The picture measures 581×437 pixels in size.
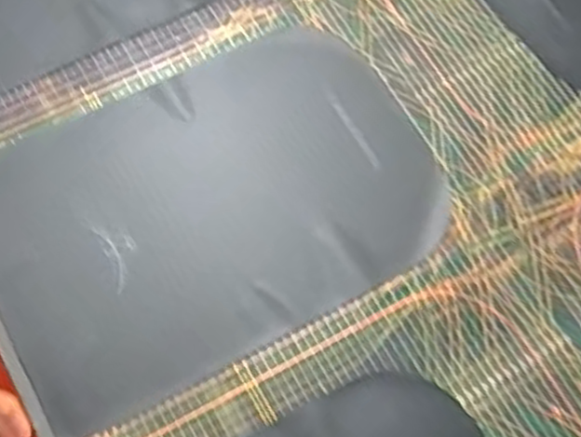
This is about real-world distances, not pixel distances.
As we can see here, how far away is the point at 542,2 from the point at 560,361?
44.8 cm

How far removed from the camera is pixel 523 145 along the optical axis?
90.0 cm

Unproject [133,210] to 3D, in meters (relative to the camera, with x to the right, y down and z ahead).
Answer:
(-0.170, -0.009, 0.760)

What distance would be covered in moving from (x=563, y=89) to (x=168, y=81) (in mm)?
474

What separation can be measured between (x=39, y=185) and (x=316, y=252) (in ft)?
0.997

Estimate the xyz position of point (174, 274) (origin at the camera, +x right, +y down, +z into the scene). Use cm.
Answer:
(-12.3, 5.9, 75.1)

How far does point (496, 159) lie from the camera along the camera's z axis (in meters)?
0.884

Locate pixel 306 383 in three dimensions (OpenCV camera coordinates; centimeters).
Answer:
(1.3, 16.6, 74.2)

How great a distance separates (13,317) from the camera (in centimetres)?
69.5

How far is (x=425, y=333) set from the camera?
79.1 centimetres

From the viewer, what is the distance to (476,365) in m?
0.792

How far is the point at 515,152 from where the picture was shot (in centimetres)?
89.4

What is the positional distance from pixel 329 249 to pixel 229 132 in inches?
6.75

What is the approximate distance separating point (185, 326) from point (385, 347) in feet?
0.678

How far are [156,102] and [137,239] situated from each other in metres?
0.168

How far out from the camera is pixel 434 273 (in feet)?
2.674

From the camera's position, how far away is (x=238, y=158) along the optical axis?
811mm

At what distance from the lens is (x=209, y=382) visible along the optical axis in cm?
72.2
